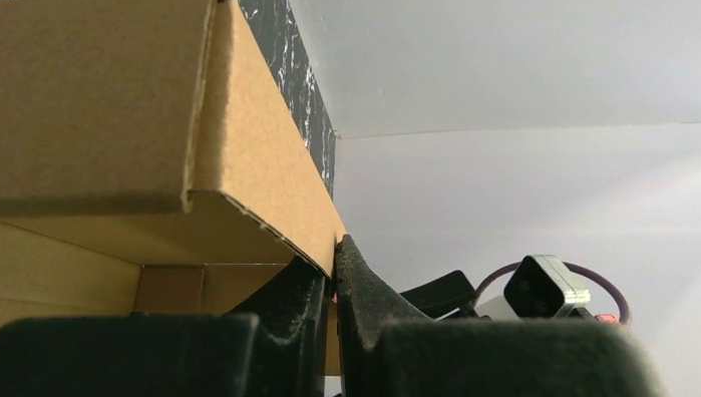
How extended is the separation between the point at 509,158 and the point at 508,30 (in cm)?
31.8

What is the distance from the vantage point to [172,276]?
243mm

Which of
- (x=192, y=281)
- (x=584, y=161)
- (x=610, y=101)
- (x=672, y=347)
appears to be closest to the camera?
(x=192, y=281)

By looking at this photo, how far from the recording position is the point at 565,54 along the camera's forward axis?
0.737m

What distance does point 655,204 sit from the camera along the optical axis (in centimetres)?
85.6

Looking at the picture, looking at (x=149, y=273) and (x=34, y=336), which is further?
(x=149, y=273)

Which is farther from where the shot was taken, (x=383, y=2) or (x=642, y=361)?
(x=383, y=2)

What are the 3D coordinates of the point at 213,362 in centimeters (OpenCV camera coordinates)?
(-1.0, 1.2, 3.2)

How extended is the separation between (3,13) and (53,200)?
0.112ft

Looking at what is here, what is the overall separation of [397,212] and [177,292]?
0.711 meters

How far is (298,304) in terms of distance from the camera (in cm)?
8.6

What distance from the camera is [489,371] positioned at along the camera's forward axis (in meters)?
0.032

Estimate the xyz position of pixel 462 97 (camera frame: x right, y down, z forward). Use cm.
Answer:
(22.1, -19.9, 85.8)

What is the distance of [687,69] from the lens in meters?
0.760

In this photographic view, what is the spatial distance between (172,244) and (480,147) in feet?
2.793

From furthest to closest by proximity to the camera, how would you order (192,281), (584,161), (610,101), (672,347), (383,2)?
(584,161), (610,101), (672,347), (383,2), (192,281)

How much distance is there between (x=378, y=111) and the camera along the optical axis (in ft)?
2.970

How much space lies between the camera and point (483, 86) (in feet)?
2.704

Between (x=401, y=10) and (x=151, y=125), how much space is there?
0.670 m

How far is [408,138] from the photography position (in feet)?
3.231

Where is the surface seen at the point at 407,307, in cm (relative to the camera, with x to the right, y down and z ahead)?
(1.1, 2.1, 8.6)

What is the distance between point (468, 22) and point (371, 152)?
0.379 meters

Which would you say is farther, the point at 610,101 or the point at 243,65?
the point at 610,101
